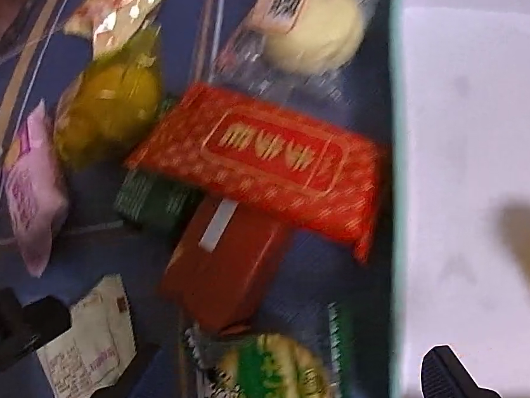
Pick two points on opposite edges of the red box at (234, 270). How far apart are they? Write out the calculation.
Actual size: about 4.5 cm
Edges: (179, 242), (268, 287)
Size in pixels = sqrt((268 - 179)^2 + (287 - 242)^2) = 100 px
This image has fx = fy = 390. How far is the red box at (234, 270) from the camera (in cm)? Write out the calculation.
Distance = focal length * actual size / size in pixels = 390 * 4.5 / 100 = 17.6 cm
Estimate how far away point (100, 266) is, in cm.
21.1
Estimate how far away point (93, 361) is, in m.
0.18
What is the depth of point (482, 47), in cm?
17.8
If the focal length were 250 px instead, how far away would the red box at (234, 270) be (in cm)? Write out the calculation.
Distance = focal length * actual size / size in pixels = 250 * 4.5 / 100 = 11.2 cm
